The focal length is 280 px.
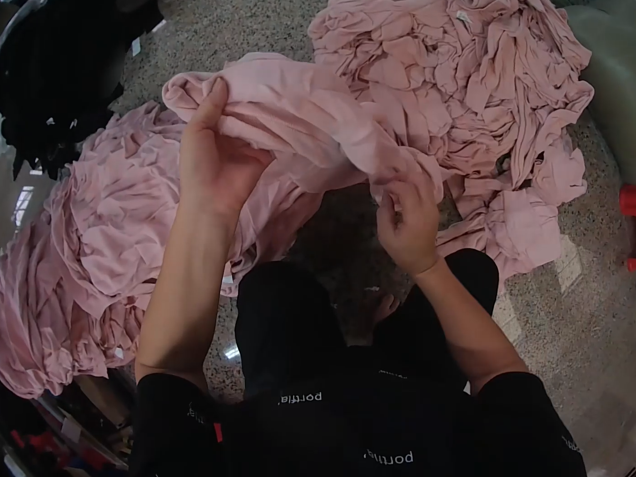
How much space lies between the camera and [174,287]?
22.4 cm

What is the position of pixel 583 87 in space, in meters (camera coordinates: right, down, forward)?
(0.735, -0.420, 0.419)

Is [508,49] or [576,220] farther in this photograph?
[576,220]

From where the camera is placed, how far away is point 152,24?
67.4 cm

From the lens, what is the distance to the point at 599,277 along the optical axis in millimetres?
673

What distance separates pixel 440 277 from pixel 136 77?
1.071m

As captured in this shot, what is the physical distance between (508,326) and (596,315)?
1.869ft

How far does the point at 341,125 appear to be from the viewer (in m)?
0.236

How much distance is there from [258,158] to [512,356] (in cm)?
38.2

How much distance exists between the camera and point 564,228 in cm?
66.6

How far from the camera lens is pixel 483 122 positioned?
535 mm

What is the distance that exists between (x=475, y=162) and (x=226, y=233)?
2.012ft

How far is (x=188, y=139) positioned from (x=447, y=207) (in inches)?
26.49

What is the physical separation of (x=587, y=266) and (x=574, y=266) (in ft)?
0.298

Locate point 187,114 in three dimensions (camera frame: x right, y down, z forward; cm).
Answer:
(-11.9, -10.6, 21.0)

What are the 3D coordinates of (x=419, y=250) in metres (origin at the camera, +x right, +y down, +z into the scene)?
(0.119, 0.016, 0.314)

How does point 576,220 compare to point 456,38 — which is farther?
point 576,220

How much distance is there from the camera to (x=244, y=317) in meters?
0.451

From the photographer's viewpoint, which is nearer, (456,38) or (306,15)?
(456,38)

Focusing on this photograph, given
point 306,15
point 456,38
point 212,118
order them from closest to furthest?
point 212,118
point 456,38
point 306,15

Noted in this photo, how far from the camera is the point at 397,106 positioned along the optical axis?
55.5 cm

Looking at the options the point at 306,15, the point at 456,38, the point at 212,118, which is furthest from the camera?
the point at 306,15

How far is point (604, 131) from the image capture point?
58.4cm
